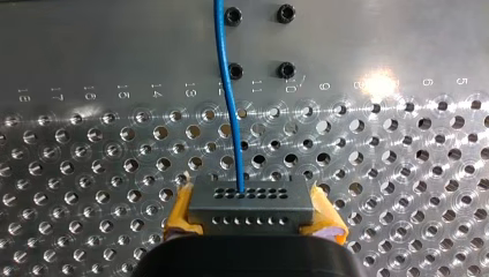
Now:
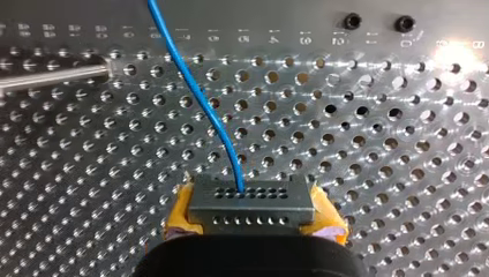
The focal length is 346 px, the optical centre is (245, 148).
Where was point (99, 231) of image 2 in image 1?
out of view
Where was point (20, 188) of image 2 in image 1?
out of view
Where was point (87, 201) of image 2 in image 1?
out of view
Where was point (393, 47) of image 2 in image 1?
[279, 94]
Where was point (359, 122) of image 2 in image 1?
[258, 172]
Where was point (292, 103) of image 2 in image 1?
[186, 158]
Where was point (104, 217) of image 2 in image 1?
out of view
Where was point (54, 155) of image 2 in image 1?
out of view
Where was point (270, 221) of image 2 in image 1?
moved
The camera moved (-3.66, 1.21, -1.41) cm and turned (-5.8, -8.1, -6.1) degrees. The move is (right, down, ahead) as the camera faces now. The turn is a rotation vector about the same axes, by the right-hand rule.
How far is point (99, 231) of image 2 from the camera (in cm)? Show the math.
In image 1: out of view, so can't triangulate
Estimated depth ≈ 29.5 cm
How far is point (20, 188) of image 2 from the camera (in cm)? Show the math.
In image 1: out of view, so can't triangulate
Estimated depth ≈ 29.6 cm
